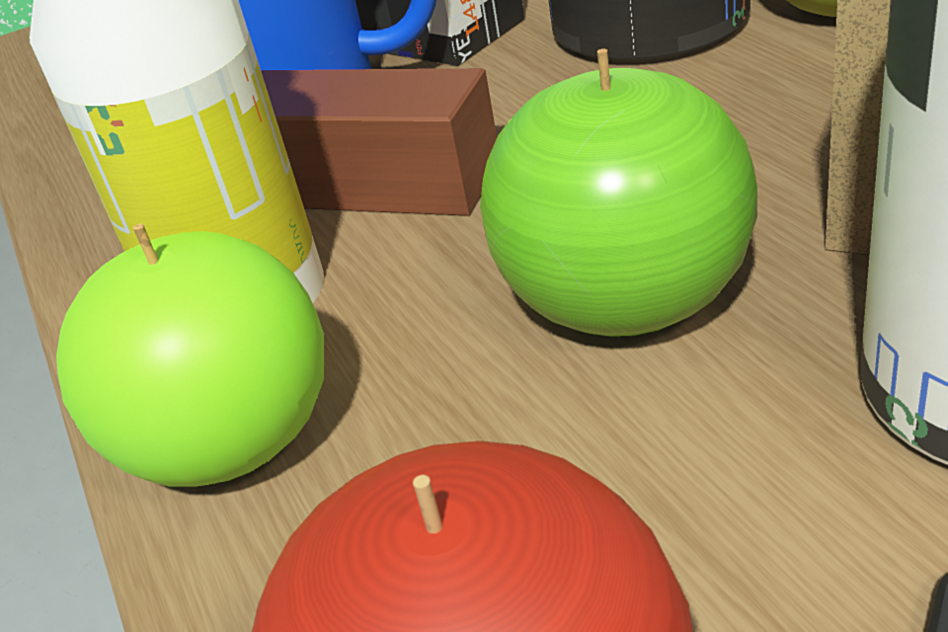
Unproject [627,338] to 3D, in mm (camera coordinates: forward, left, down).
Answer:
(294, -43, 6)

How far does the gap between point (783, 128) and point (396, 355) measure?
0.166 meters

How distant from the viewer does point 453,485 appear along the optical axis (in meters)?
0.166

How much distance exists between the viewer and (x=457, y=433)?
27.5cm

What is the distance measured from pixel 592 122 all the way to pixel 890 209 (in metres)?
0.074

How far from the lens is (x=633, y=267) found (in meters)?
0.254

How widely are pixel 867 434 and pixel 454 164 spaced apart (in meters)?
0.159

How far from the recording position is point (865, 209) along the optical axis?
29.5 cm

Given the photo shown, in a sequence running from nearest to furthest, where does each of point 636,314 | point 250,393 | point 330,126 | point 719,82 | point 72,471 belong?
1. point 250,393
2. point 636,314
3. point 330,126
4. point 719,82
5. point 72,471

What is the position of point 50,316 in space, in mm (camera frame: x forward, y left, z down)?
(352, 143, 0)

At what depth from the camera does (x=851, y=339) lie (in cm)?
27.8

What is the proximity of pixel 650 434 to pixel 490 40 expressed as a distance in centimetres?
25.7

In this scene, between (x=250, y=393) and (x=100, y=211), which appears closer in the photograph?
(x=250, y=393)

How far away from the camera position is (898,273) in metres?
0.221

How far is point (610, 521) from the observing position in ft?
0.544

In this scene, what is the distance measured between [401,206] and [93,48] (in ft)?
0.417

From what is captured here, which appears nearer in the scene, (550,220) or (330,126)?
(550,220)

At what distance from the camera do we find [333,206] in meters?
0.374

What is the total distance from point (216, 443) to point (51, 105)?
1.040 feet

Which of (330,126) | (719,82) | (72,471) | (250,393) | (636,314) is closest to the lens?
(250,393)

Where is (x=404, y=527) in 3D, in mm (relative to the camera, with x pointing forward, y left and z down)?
(159, 11, 32)

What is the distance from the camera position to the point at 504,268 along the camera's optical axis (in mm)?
277
